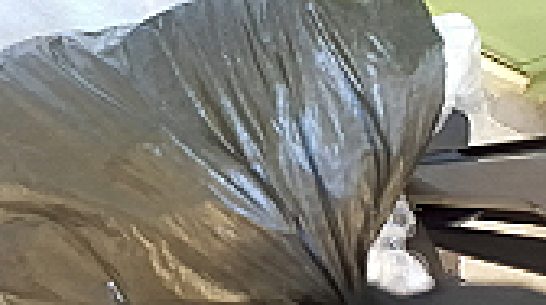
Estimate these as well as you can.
The distance from the camera to the bag at (268, 121) is 12 centimetres.
The vector from the spot at (502, 69) to the bag at (268, 121) has a length of 122 centimetres.
The photo places the spot at (261, 37) at a depth of 14 centimetres.
The segment joining the spot at (261, 37) and the spot at (268, 170) has a length of 6 centimetres.
